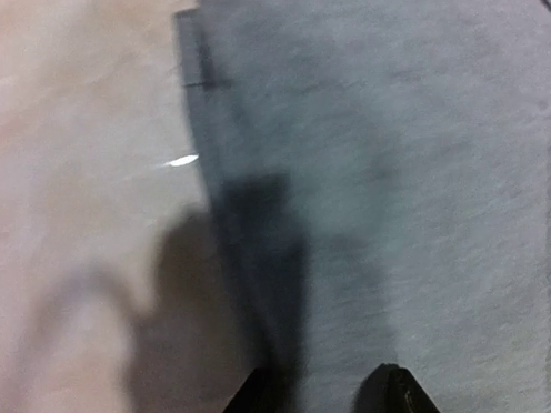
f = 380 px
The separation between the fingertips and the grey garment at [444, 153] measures 7.6 centimeters.
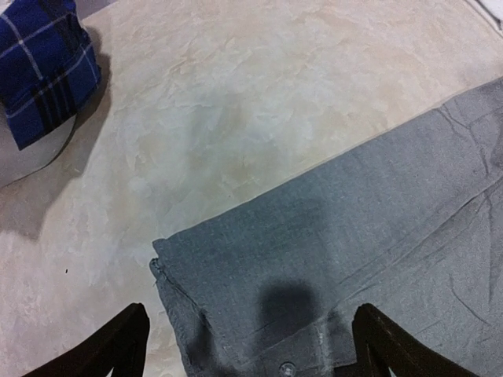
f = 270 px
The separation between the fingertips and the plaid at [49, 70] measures 22.4 centimeters.
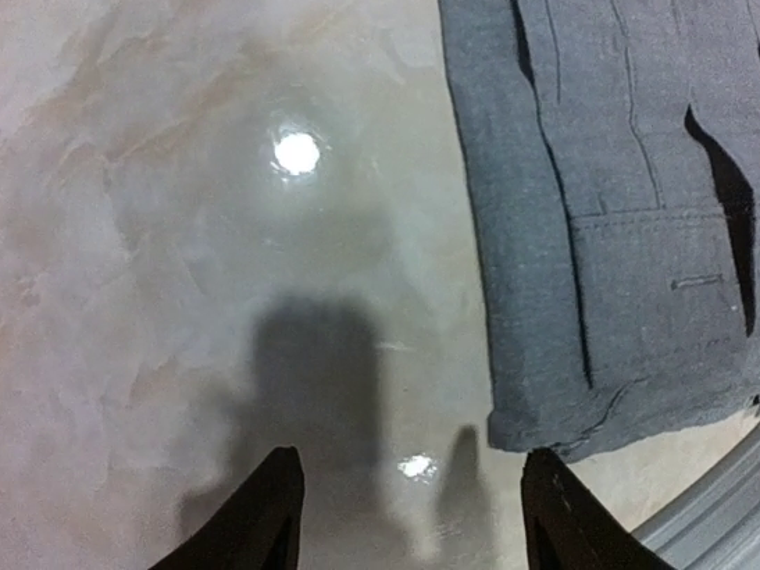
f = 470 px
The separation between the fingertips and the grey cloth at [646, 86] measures 14.1 centimeters.
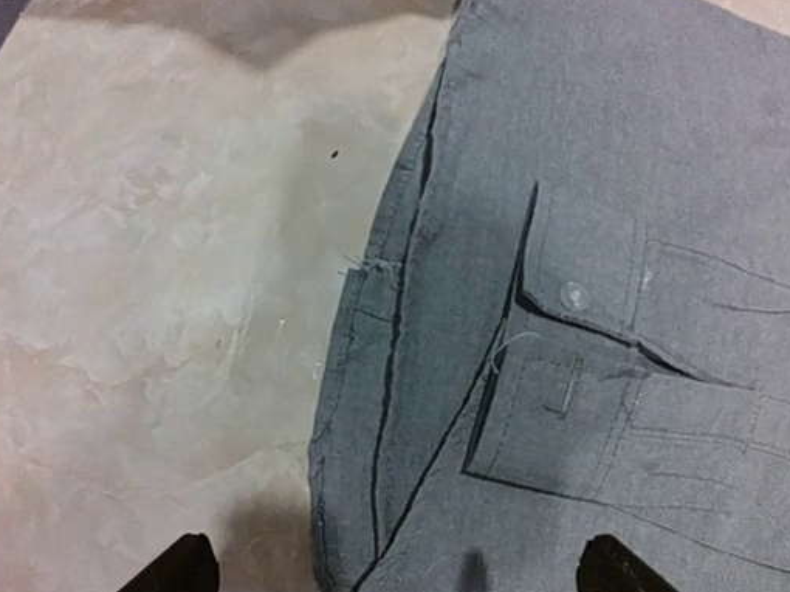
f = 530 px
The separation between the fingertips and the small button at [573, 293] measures 13.4 centimeters.
